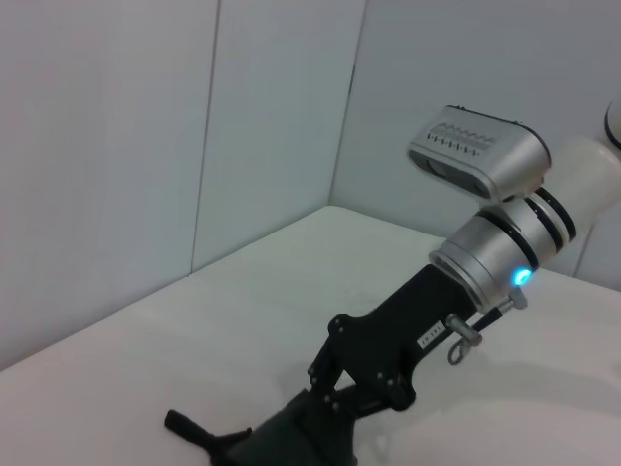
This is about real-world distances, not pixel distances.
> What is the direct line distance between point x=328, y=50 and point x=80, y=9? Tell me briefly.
Roughly 44.1 cm.
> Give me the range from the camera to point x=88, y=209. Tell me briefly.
Roughly 51.7 cm from the viewpoint.
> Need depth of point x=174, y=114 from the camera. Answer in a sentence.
The depth is 57.6 cm.
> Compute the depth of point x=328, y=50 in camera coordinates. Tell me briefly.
Maybe 83.2 cm.
